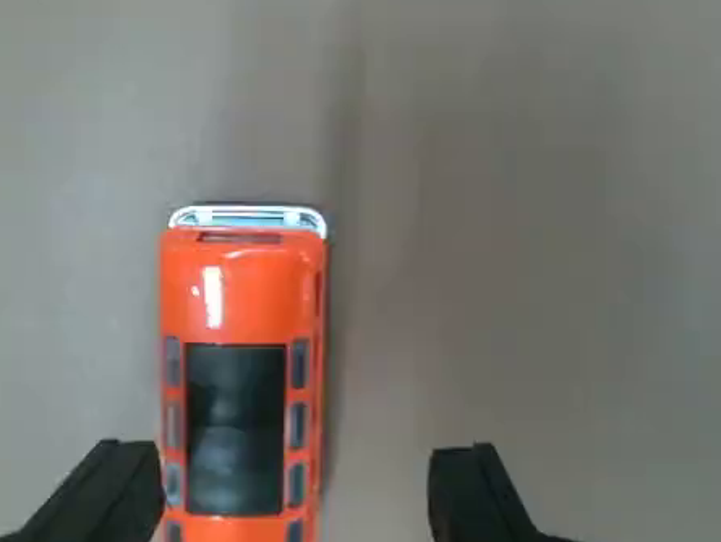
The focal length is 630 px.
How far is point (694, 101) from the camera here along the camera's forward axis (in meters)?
0.22

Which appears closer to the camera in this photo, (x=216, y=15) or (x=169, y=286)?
(x=169, y=286)

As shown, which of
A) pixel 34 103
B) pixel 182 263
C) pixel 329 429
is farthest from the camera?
pixel 329 429

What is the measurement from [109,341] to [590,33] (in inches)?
7.67

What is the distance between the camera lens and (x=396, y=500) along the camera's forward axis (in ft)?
0.77

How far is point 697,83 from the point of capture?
8.61 inches

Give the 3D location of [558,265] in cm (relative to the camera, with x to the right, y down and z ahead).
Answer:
(7.0, -0.2, 22.5)

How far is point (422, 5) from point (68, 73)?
11.7 centimetres

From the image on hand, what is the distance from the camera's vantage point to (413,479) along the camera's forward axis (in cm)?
23.3

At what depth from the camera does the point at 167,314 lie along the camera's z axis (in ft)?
0.57

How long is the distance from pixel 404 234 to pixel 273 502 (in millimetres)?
96

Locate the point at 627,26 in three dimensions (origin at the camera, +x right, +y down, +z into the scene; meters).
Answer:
(0.091, -0.083, 0.213)

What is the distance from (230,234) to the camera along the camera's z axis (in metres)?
0.18

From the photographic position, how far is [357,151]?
8.30 inches

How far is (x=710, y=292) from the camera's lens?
232 mm

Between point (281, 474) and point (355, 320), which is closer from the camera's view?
point (281, 474)

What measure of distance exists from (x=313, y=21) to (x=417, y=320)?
4.20 inches

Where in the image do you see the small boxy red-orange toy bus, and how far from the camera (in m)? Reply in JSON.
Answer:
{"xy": [242, 406], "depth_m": 0.174}
